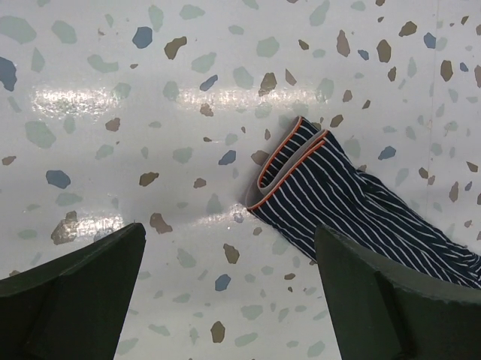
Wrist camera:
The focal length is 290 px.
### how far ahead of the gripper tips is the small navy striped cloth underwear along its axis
64 mm

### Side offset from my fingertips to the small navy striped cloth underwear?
right by 56 mm

